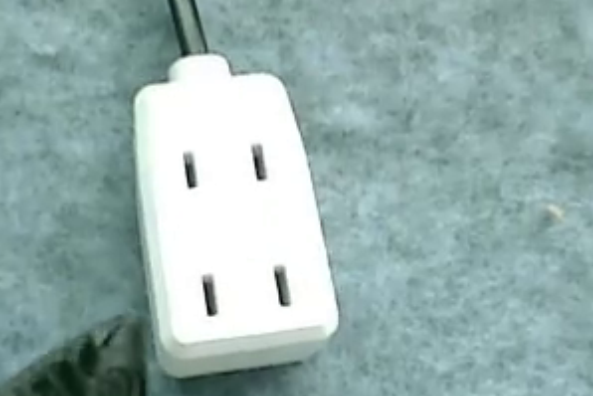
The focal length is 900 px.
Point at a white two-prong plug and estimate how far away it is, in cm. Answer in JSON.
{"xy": [243, 299], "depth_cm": 14.5}
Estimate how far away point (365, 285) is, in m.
0.167
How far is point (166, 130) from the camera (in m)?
0.156
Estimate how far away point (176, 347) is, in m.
0.142
